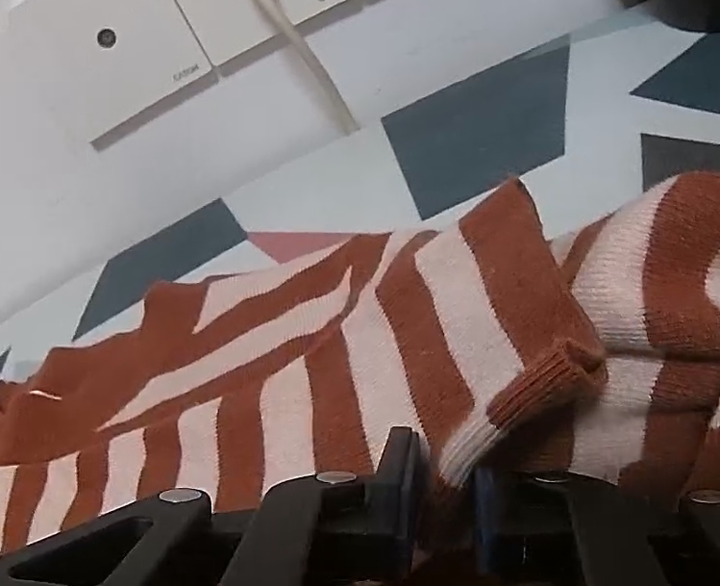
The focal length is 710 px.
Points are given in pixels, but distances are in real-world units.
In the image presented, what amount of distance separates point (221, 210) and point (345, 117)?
84 millimetres

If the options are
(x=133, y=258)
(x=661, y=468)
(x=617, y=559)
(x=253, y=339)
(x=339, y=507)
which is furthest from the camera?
(x=133, y=258)

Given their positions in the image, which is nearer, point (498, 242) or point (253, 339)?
point (498, 242)

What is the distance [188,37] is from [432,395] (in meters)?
0.284

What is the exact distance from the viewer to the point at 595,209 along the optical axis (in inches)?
8.86

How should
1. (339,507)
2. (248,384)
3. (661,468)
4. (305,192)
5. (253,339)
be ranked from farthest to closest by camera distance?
1. (305,192)
2. (253,339)
3. (248,384)
4. (661,468)
5. (339,507)

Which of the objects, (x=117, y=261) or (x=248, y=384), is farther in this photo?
(x=117, y=261)

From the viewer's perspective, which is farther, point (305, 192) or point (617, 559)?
point (305, 192)

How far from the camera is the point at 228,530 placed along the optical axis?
87mm

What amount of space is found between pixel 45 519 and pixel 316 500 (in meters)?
0.177

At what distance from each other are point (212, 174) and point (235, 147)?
2.1cm

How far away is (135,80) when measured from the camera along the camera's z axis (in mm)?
363

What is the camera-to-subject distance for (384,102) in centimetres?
38.1

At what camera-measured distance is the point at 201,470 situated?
202mm

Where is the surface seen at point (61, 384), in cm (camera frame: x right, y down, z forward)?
(-13.5, 4.1, 29.9)

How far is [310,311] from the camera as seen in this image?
0.249 m

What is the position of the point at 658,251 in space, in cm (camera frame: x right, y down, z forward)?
(6.2, -0.8, 13.9)

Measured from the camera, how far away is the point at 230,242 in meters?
0.340

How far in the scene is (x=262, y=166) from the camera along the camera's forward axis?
1.305ft

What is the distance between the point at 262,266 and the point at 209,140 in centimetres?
11.6

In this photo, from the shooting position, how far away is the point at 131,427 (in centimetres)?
25.1

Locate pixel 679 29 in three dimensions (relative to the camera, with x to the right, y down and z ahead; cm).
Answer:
(14.9, -12.5, 29.6)

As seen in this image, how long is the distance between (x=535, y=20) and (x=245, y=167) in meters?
0.182
